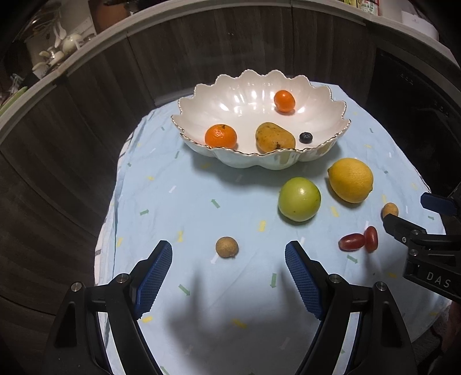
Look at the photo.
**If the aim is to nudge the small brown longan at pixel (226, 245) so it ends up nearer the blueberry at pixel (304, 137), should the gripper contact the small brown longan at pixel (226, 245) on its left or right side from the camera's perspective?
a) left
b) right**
a

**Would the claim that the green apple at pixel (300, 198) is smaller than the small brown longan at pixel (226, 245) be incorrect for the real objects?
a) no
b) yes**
b

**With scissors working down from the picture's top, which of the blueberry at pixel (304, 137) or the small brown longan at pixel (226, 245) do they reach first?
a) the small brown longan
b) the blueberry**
b

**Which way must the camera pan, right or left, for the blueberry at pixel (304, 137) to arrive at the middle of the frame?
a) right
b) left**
a

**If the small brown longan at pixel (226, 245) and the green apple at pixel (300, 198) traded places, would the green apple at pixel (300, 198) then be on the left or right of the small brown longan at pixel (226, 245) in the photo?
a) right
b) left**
b

